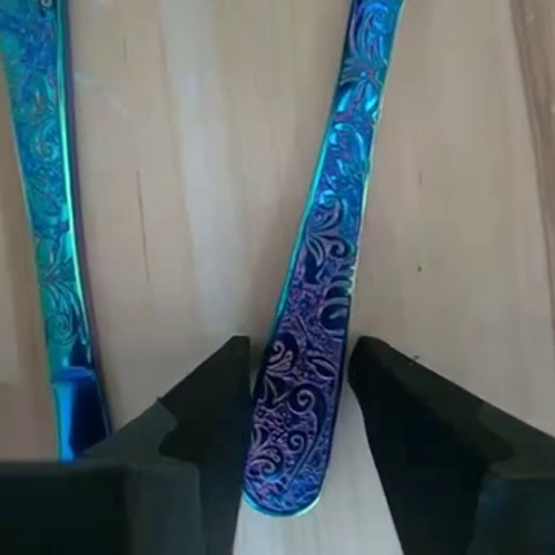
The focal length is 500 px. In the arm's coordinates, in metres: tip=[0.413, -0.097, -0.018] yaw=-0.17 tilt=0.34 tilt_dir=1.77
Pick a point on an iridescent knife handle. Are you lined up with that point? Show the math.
Iridescent knife handle: pixel (319, 293)
Spot straight below the gripper: (309, 360)
Gap right in the image ≈ 0.002 m
Gap up in the image ≈ 0.014 m
Image right, in the arm's axes = (cos(yaw), sin(yaw)) = (cos(-0.17), sin(-0.17)) = (0.986, -0.169)
Image up, in the arm's axes = (-sin(yaw), cos(yaw)) = (0.169, 0.986)
Move = gap right · image right + gap up · image up = 0.002 · (0.986, -0.169) + 0.014 · (0.169, 0.986) = (0.004, 0.013) m
Target = tip + move = (0.413, -0.097) + (0.004, 0.013) = (0.417, -0.084) m
Distance to move = √(0.004² + 0.013²) = 0.014 m
Lined up (within 0.02 m)? 0.014 < 0.02, so yes
